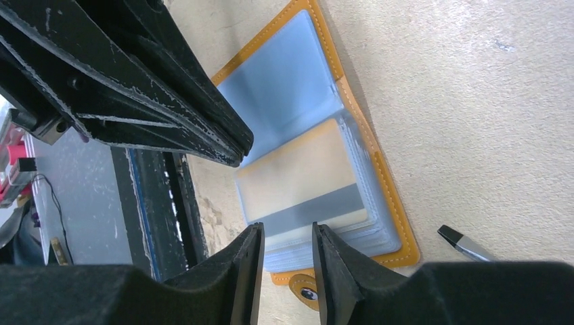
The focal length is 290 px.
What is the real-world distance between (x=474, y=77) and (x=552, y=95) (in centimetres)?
2.7

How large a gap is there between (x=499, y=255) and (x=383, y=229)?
0.048m

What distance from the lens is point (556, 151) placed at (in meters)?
0.109

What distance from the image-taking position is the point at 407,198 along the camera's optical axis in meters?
0.145

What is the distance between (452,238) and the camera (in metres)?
0.128

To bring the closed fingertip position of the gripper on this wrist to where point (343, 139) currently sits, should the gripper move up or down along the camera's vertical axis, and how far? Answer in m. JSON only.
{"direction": "up", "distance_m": 0.040}

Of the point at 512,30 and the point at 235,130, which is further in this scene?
the point at 235,130

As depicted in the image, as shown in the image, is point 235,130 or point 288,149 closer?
point 235,130

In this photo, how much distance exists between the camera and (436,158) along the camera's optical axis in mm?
135

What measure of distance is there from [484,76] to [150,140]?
0.531 feet

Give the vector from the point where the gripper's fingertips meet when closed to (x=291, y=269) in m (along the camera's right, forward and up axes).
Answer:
(0.001, 0.030, -0.036)

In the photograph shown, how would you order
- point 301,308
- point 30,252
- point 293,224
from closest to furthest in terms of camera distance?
point 293,224 < point 301,308 < point 30,252

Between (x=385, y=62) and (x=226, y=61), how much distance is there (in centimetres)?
12.4

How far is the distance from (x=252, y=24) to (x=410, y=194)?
0.496ft

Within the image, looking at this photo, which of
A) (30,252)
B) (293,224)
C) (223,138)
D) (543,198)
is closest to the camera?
(543,198)

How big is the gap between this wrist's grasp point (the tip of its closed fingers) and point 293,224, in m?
0.023

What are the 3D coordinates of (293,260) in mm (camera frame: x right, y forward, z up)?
(1, 173, -55)

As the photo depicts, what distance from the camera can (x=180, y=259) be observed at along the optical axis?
11.12 inches

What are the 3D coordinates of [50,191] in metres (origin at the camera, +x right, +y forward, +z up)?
(-0.462, 0.555, -0.047)

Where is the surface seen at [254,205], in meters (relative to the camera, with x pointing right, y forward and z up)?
(-0.025, 0.191, -0.025)

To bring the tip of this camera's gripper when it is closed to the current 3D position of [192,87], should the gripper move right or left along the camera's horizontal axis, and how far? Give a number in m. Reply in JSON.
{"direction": "left", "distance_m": 0.045}

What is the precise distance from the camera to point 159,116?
13.8cm

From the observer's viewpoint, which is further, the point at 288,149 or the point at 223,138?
the point at 288,149

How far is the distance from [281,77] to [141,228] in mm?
244

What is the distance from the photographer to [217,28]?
22.4 centimetres

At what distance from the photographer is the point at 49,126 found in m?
0.141

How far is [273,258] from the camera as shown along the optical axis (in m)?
0.183
